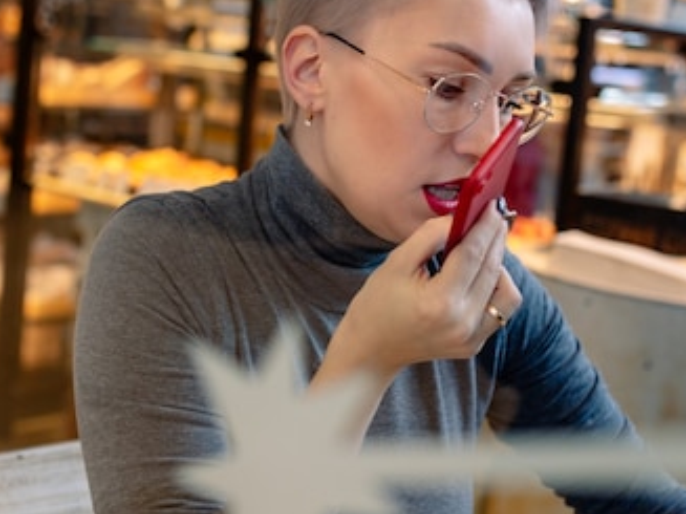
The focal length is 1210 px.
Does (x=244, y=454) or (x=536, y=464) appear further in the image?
(x=536, y=464)

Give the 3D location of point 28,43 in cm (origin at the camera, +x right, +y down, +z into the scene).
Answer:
(-87, -59, 329)

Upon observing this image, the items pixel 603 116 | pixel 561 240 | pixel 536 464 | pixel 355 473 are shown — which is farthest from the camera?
pixel 603 116

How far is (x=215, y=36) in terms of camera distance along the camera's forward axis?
3082 millimetres

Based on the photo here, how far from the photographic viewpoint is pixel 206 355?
3.10ft

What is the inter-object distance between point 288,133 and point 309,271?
12cm

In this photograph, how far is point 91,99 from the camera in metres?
3.33

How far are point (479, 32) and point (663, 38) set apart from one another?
5.79ft

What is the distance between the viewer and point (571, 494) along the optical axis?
1.26 meters

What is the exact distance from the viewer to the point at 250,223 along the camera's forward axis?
1012mm

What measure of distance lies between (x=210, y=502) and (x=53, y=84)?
267 centimetres

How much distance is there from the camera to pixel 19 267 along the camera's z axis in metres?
2.74

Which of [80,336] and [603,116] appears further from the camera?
[603,116]

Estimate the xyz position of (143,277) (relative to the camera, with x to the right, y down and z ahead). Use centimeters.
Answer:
(-16, 2, 96)

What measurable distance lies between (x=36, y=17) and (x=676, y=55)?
1.70m

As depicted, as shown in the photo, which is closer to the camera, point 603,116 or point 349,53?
point 349,53

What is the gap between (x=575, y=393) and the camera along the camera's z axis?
1.22m

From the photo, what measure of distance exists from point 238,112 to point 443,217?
84.6 inches

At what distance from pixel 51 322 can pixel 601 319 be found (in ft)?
5.27

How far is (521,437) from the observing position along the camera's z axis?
4.13 feet

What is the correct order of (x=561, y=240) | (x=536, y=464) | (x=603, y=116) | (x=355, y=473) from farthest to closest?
(x=603, y=116) > (x=561, y=240) > (x=536, y=464) > (x=355, y=473)

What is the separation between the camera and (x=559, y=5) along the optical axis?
3.36 feet

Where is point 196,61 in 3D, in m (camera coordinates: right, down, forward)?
(-0.38, -0.51, 3.10)
